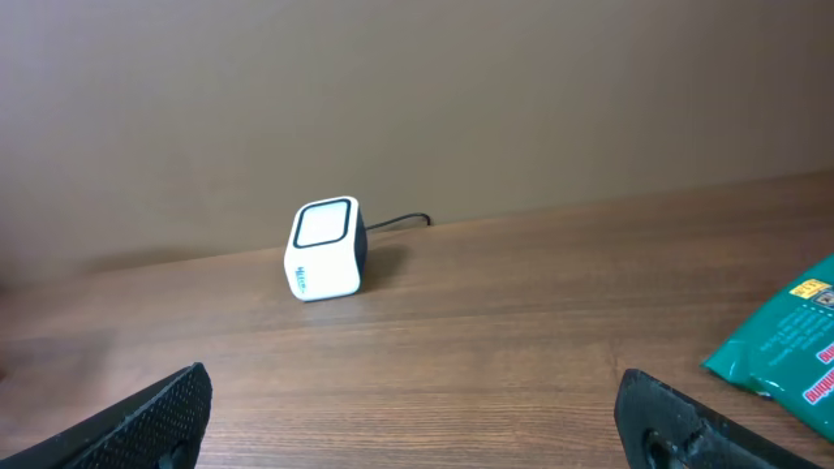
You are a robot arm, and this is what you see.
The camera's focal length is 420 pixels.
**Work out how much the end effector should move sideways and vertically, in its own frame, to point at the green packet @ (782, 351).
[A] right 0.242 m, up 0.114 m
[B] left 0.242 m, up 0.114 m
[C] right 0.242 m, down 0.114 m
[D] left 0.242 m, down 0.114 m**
C

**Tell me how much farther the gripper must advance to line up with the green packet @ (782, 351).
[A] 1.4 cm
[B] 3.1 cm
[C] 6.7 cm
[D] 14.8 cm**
D

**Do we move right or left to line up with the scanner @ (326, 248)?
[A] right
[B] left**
B

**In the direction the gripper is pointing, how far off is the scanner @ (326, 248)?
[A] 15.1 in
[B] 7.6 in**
A

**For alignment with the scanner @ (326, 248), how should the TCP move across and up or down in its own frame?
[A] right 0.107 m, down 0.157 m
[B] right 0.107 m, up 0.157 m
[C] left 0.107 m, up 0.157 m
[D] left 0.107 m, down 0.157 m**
D

